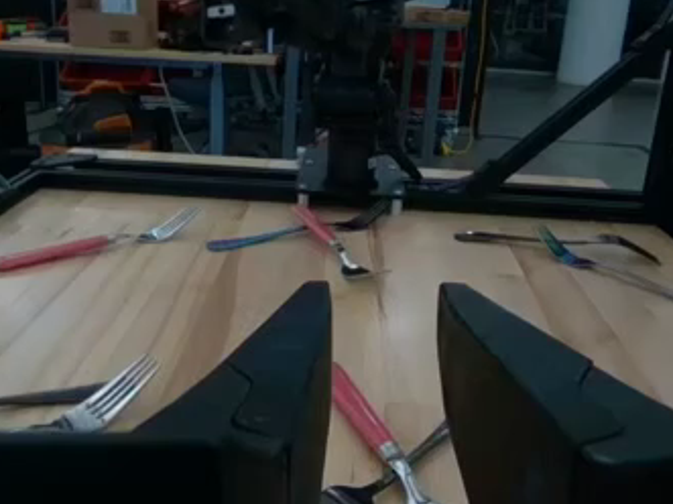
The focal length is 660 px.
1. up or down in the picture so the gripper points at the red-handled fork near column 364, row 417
Down, in its own frame.
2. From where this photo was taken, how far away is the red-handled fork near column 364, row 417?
About 0.390 metres from the camera.
